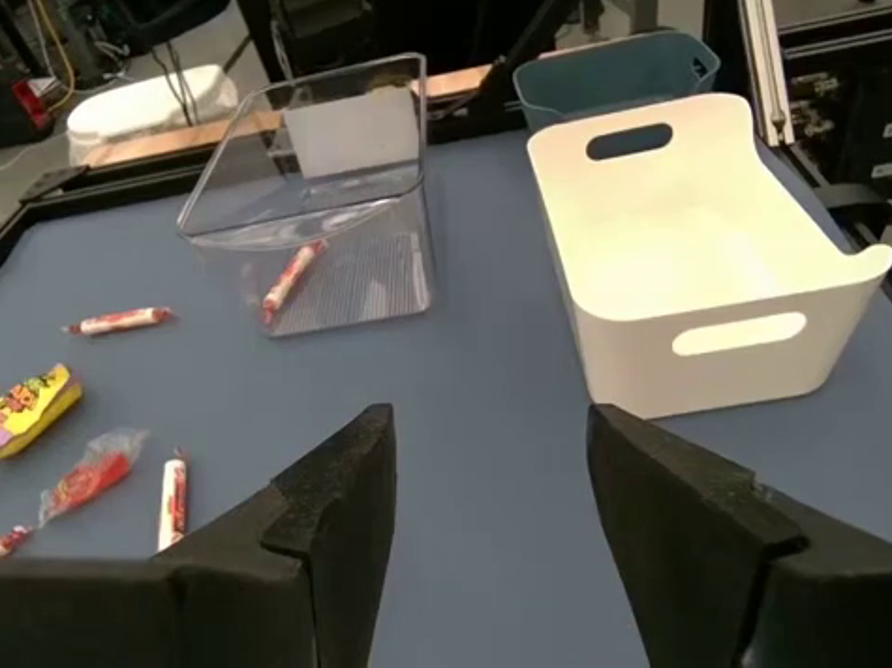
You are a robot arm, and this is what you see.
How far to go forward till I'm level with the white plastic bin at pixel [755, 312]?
~15.3 cm
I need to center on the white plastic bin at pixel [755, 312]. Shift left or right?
right
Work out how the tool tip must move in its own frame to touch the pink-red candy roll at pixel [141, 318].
left 24.2 cm, down 9.3 cm and forward 35.3 cm
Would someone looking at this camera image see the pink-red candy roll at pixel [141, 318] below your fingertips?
no
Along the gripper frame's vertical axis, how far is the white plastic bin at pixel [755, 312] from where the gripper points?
down 2.4 cm
